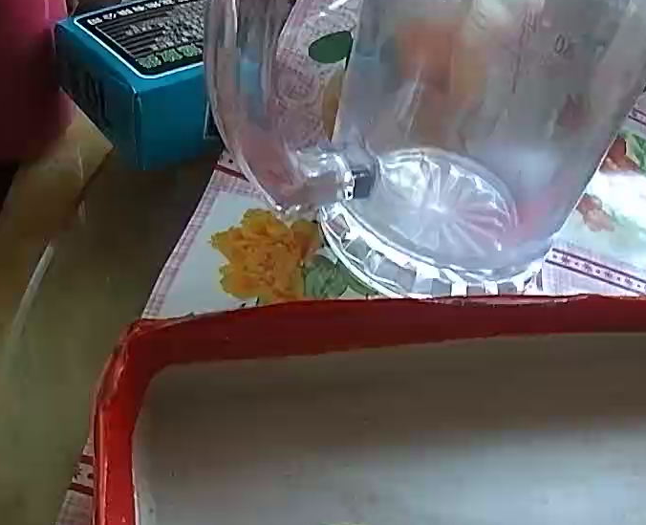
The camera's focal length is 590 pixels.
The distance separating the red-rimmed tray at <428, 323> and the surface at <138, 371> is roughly 0.072 meters.
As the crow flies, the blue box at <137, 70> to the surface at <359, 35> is 0.086 meters.
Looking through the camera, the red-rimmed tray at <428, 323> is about 0.147 meters away.
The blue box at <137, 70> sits 0.193 meters from the camera.
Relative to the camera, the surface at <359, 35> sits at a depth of 0.148 meters.
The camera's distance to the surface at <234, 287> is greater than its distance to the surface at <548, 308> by 0.025 meters.
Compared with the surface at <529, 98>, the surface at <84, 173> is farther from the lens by 0.110 meters.
